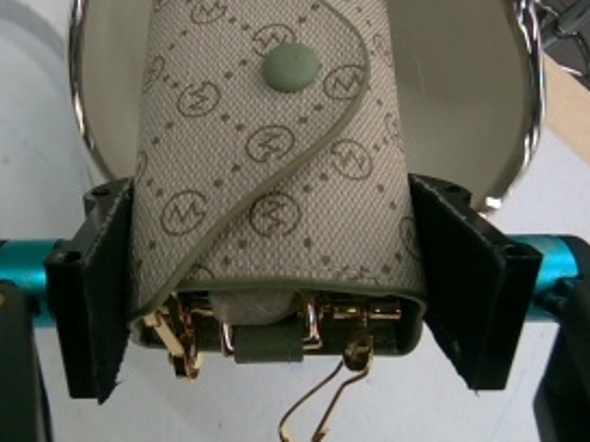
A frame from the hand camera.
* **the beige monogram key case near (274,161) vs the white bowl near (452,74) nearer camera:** the beige monogram key case
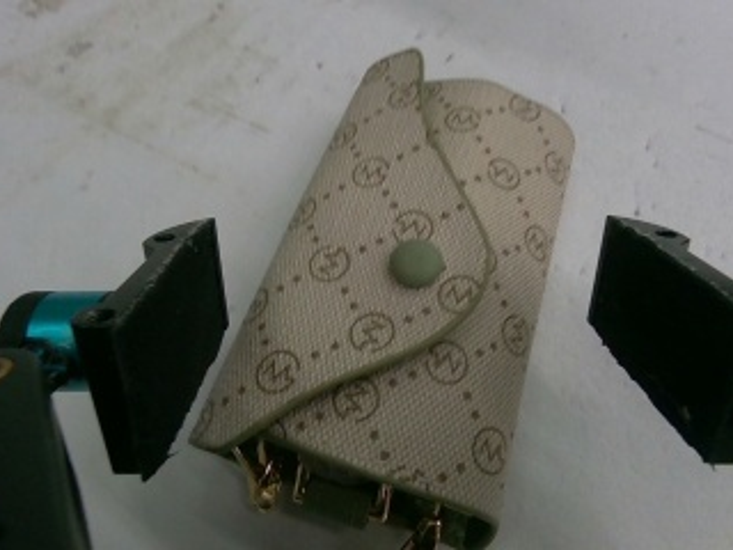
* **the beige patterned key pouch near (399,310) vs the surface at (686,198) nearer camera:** the beige patterned key pouch near (399,310)
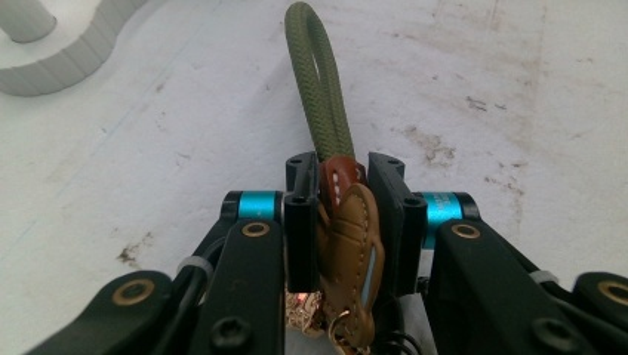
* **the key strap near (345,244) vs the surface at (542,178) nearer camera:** the key strap near (345,244)
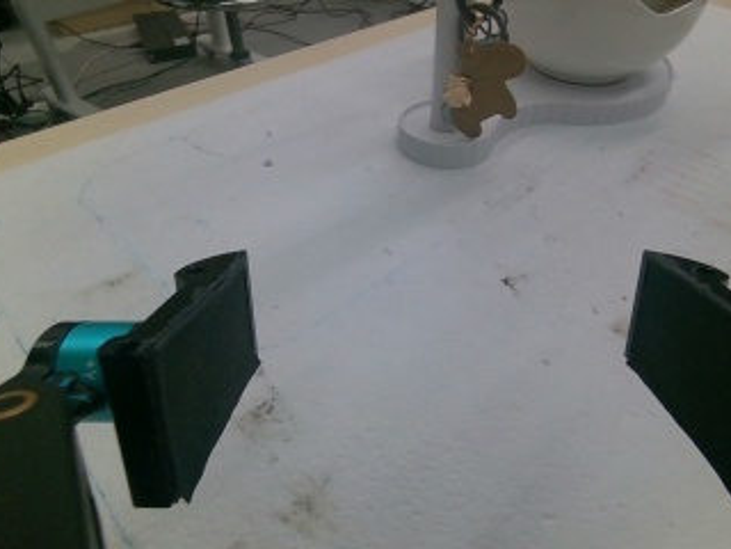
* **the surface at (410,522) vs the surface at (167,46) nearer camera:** the surface at (410,522)
